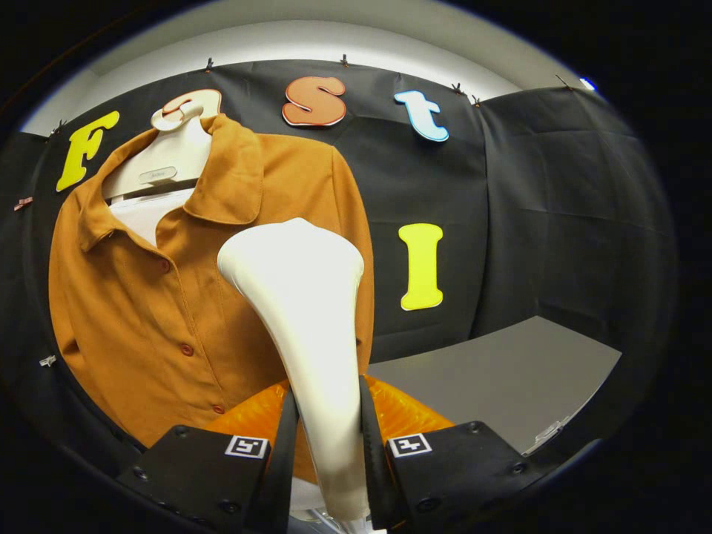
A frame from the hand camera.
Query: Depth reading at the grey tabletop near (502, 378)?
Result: The grey tabletop near (502, 378) lies at roughly 29.9 centimetres from the camera.
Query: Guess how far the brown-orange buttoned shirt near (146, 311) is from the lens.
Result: The brown-orange buttoned shirt near (146, 311) appears at a camera distance of 17.3 centimetres.
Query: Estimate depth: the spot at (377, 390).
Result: The camera sees the spot at (377, 390) at a depth of 11.6 centimetres.
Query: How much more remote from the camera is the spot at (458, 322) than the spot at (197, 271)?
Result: Compared with the spot at (197, 271), the spot at (458, 322) is farther from the lens by 74.4 centimetres.
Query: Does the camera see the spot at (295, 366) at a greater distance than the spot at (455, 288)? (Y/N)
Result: N
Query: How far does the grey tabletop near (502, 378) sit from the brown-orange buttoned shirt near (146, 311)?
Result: In the real scene, the brown-orange buttoned shirt near (146, 311) and the grey tabletop near (502, 378) are separated by 49.2 centimetres, point to point.
